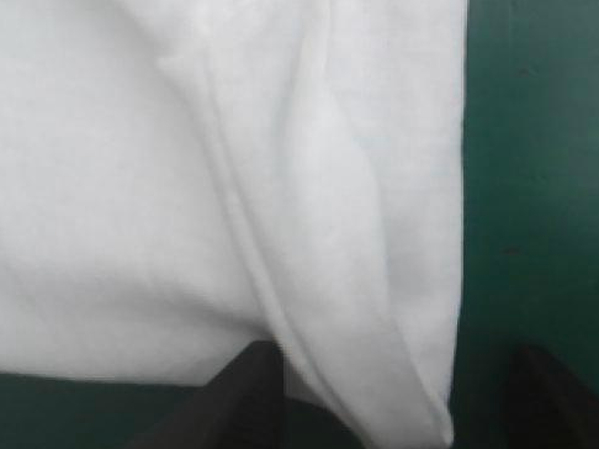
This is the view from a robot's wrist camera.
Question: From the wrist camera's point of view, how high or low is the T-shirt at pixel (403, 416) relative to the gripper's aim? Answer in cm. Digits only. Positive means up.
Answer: -0.2

